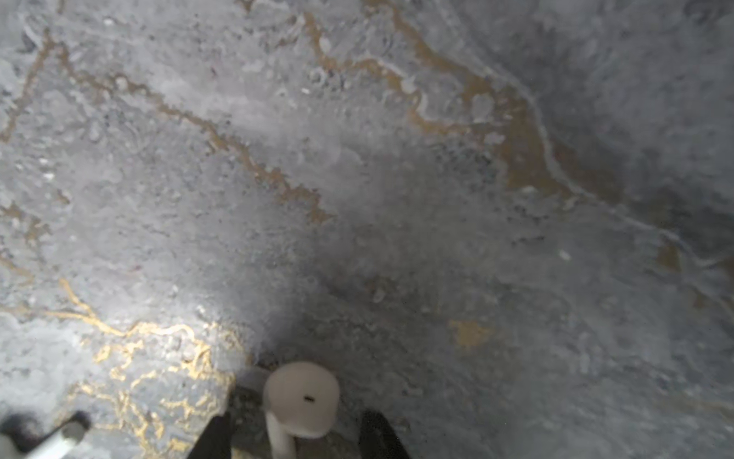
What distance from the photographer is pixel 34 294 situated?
3.15 inches

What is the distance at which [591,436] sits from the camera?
0.11m

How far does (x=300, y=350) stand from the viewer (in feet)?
0.30

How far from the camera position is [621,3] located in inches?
3.46

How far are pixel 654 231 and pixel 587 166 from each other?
0.02m

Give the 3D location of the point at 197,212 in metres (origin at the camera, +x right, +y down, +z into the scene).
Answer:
(-0.041, -0.004, 0.083)

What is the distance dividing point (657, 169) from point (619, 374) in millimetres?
47

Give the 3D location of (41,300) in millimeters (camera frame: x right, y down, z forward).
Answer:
(-84, 17, 81)

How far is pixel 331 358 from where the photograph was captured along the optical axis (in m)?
0.09

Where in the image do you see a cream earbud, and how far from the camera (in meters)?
(302, 407), 0.091 meters

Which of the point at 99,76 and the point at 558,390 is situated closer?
the point at 99,76

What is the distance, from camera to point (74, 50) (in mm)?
72

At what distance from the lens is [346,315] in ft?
0.30

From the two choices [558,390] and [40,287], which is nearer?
[40,287]

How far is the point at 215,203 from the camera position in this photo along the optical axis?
0.272 feet

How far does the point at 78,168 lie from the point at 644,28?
12.9 centimetres

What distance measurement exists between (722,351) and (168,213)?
13.7 centimetres
